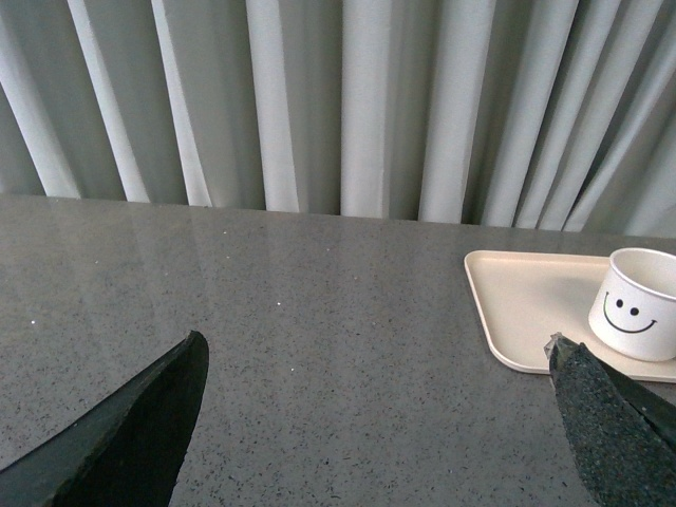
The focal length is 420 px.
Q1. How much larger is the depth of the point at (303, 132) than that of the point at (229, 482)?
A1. Approximately 13.2 inches.

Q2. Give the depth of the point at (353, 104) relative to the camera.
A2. Approximately 23.9 inches.

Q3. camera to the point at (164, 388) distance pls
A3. Approximately 3.1 inches.

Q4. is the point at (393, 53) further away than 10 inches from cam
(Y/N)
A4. Y.

